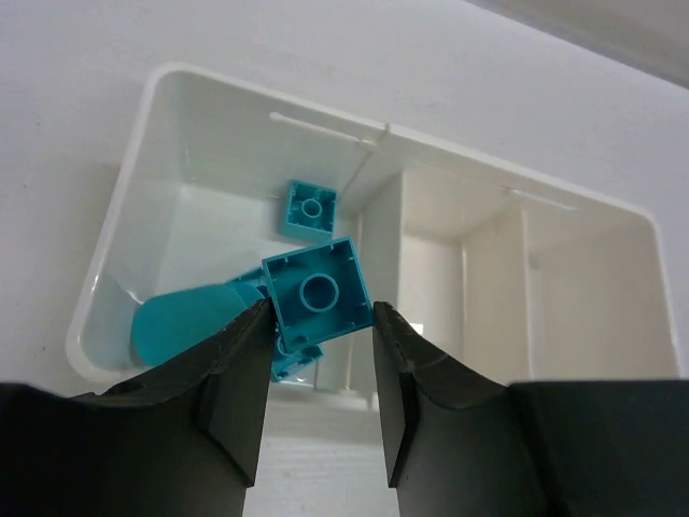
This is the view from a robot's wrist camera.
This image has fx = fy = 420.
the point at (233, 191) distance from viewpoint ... 0.27 m
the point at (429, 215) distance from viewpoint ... 0.29 m
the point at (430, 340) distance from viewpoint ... 0.29 m
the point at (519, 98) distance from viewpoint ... 0.41 m
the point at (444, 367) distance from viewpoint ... 0.09 m
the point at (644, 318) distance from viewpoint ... 0.27 m
